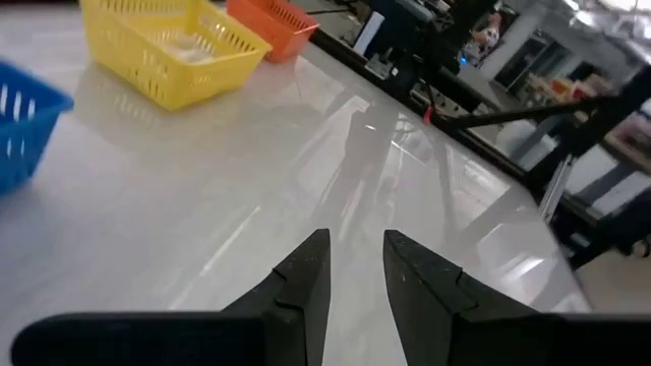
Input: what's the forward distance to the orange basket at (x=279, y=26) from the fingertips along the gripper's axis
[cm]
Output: Close to 40.9 centimeters.
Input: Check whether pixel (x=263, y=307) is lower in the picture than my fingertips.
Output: Yes.
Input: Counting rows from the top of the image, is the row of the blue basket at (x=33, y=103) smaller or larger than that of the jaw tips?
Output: The row number is smaller for the blue basket at (x=33, y=103).
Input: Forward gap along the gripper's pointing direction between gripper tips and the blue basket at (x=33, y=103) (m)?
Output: It's 0.077 meters.
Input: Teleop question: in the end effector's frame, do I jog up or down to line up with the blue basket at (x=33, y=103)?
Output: You'd move up.
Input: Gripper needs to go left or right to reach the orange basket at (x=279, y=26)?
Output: Left, I think.
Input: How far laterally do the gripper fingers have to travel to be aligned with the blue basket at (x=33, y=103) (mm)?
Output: Close to 164 millimeters to the left.
